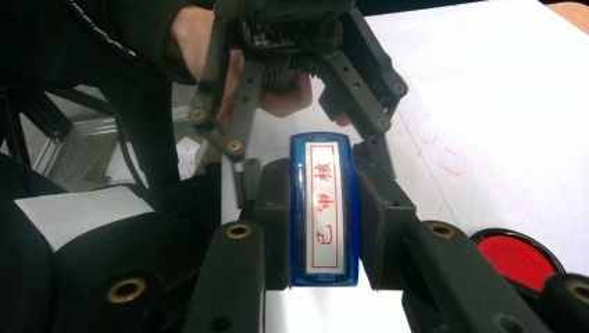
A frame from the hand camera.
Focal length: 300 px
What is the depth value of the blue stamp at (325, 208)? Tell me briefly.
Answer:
The blue stamp at (325, 208) sits about 3.7 inches away.
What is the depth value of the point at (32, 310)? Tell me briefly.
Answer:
The point at (32, 310) sits about 7.9 inches away.
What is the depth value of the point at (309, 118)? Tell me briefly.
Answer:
The point at (309, 118) sits about 13.4 inches away.
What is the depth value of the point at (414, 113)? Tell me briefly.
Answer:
The point at (414, 113) sits about 13.3 inches away.
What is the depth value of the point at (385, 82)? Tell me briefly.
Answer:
The point at (385, 82) sits about 6.0 inches away.
